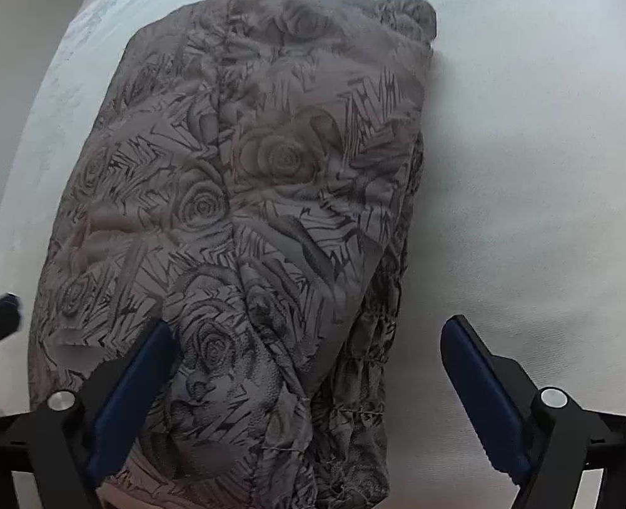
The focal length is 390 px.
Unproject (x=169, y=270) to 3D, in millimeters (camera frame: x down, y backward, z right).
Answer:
(6, -123, -48)

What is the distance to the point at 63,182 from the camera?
0.42m

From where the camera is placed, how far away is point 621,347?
122 mm

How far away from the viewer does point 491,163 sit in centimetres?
16.4

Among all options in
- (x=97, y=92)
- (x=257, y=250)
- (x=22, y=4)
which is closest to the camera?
(x=257, y=250)

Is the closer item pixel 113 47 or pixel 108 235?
pixel 108 235

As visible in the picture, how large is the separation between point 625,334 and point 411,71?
149 millimetres

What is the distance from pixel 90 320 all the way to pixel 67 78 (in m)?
0.65

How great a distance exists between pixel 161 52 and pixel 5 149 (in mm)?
1526

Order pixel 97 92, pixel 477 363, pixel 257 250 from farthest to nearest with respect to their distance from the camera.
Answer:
pixel 97 92 > pixel 257 250 > pixel 477 363

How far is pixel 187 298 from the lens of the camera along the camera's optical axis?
0.12 metres

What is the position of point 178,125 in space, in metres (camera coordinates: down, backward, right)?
(-0.054, -0.149, -0.057)

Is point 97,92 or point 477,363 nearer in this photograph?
point 477,363

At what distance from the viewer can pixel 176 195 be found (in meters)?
0.14

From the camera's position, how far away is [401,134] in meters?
0.14

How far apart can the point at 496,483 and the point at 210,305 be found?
0.14 metres

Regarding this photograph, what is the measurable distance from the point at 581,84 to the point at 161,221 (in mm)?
208

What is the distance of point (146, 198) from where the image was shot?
0.461ft

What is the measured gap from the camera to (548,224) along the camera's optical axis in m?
0.15

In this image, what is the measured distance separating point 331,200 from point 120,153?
10.2 cm

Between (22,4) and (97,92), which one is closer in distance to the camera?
(97,92)

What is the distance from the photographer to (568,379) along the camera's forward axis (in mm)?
131

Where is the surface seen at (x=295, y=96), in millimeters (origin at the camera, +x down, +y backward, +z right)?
(-60, -138, -7)
